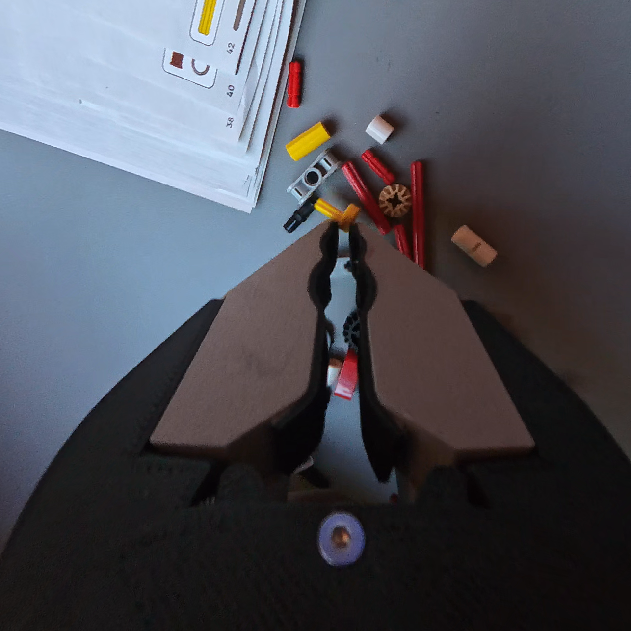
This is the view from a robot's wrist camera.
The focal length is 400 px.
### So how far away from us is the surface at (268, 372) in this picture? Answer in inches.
3.2 inches

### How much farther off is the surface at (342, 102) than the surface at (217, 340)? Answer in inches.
2.0 inches

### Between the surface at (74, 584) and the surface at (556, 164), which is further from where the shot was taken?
the surface at (556, 164)

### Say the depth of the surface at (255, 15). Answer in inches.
4.9 inches

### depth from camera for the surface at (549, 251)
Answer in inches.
5.6 inches

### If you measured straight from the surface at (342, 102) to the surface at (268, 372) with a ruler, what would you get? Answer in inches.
4.3 inches

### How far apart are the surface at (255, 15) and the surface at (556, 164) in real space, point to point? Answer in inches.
4.7 inches

